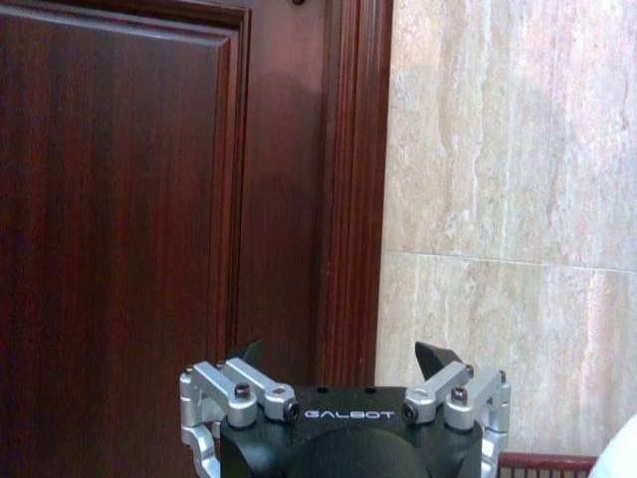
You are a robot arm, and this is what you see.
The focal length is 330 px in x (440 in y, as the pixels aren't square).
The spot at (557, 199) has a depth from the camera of 0.455 metres.
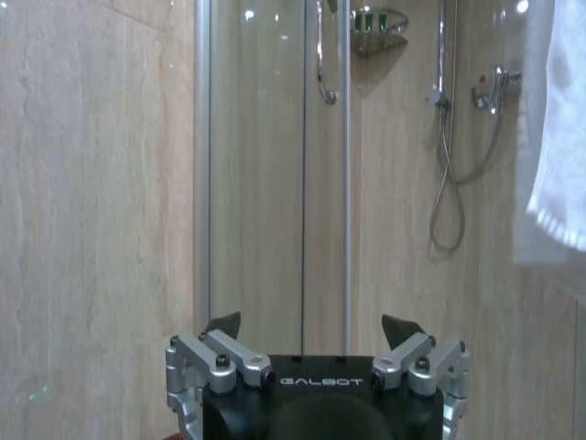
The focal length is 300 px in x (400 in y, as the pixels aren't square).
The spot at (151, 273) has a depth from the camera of 0.764 metres.
